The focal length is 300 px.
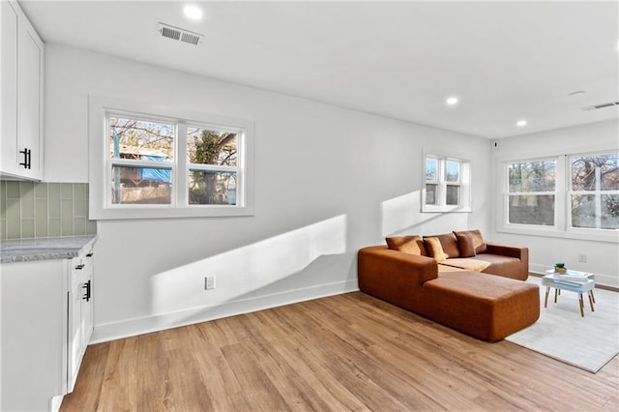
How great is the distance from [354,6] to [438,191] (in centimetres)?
408

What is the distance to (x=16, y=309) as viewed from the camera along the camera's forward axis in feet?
5.51

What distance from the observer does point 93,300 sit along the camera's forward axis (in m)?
2.60

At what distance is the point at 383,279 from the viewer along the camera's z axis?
3785 millimetres

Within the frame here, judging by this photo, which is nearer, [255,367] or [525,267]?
[255,367]

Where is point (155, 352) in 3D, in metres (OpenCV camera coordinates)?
(-1.28, 1.21, 2.50)

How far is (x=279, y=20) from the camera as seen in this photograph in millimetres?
2184

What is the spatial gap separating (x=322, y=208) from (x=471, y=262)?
224 centimetres

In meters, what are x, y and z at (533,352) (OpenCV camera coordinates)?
(1.89, 1.23, 2.54)

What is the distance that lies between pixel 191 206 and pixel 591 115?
5.58 metres

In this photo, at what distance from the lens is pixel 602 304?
375 centimetres

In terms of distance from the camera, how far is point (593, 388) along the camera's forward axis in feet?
6.76

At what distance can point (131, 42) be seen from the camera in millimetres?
2475

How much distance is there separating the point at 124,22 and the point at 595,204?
6.62 meters

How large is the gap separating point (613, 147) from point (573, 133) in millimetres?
595

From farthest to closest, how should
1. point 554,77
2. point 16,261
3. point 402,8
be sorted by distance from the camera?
point 554,77
point 402,8
point 16,261

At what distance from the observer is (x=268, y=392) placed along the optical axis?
6.56 feet

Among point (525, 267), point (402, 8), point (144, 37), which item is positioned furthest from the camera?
point (525, 267)

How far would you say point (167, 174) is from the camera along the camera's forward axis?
3.05m

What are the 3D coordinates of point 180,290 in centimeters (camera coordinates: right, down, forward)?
(-129, 84, 301)

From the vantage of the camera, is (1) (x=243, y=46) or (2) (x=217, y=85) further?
(2) (x=217, y=85)

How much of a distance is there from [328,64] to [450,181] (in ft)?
12.3
